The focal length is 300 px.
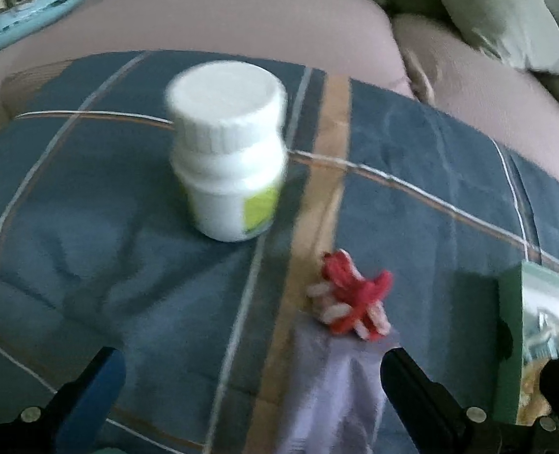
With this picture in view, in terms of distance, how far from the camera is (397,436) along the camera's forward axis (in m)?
0.14

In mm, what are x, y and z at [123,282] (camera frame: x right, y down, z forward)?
(-94, 32, 163)

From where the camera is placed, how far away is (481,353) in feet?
0.54

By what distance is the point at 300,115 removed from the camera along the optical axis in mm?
248

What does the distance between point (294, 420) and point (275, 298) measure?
70 mm

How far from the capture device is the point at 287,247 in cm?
18.7

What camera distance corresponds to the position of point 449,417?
0.201ft

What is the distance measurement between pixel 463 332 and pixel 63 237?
0.932 ft

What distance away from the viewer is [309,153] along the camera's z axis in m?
0.23

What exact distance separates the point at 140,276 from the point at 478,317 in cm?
23.1

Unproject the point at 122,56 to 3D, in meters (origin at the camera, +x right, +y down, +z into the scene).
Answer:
(-0.189, -0.223, 0.300)

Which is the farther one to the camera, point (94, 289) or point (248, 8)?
point (248, 8)

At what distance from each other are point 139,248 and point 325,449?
0.526ft

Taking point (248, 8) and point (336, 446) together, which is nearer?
point (336, 446)

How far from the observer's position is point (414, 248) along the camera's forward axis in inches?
7.68

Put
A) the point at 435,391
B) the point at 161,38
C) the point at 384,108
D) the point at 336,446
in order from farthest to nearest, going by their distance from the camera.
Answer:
the point at 161,38 → the point at 384,108 → the point at 336,446 → the point at 435,391

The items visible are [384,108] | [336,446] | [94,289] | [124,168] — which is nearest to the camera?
[336,446]

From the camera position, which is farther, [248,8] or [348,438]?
[248,8]

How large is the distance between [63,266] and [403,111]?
1.070ft

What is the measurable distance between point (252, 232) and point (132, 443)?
0.472 feet

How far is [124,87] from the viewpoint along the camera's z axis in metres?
0.26

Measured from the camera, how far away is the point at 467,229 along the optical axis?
0.21 meters

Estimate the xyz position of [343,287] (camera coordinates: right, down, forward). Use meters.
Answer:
(0.034, 0.031, 0.154)
